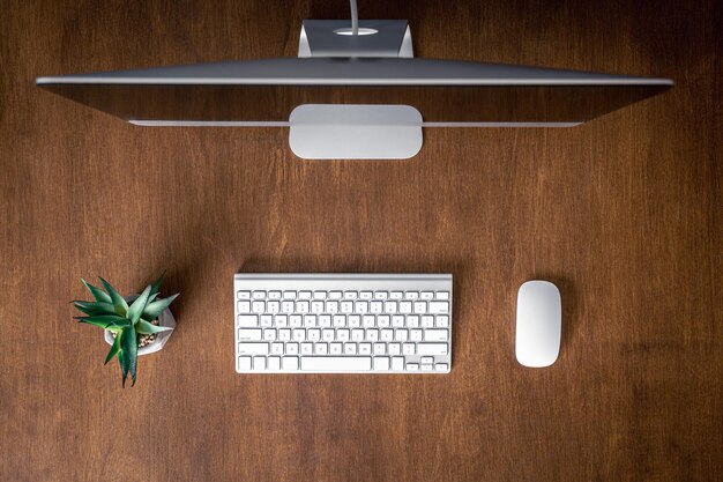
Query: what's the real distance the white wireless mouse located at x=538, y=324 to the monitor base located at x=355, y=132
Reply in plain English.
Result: That's roughly 34.5 cm.
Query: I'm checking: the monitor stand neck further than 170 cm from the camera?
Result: No.
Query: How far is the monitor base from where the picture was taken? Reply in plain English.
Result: Maybe 110.1 cm.
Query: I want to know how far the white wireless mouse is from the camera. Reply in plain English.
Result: Somewhere near 111.0 cm.
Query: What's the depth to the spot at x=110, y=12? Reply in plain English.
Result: Depth: 109.9 cm.
